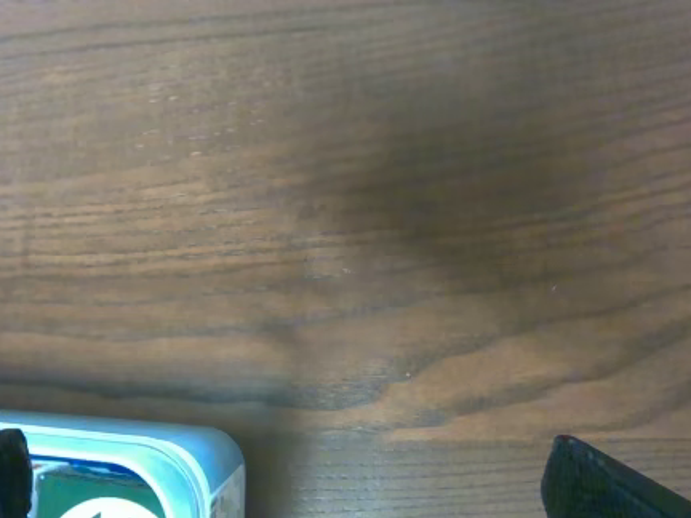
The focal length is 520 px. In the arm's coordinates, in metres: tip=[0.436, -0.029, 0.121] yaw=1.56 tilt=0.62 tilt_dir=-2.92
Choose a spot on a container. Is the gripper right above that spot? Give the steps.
Container: at (128, 493)
Going straight down, the gripper lands at: (338, 419)
Offset right in the picture ~ -0.068 m
Offset up in the picture ~ -0.022 m
Picture right, in the arm's axes = (cos(yaw), sin(yaw)) = (cos(1.56), sin(1.56)) = (0.011, 1.000)
Picture up, in the arm's axes = (-sin(yaw), cos(yaw)) = (-1.000, 0.011)
Move = offset right * picture right + offset up * picture up = -0.068 * (0.011, 1.000) + (-0.022) * (-1.000, 0.011) = (0.021, -0.068) m
New position = tip + move = (0.436, -0.029) + (0.021, -0.068) = (0.457, -0.097) m
Length of the move = sqrt(0.021**2 + (-0.068)**2) = 0.071 m
Lined up (within 0.02 m)? 0.071 >= 0.02, so no
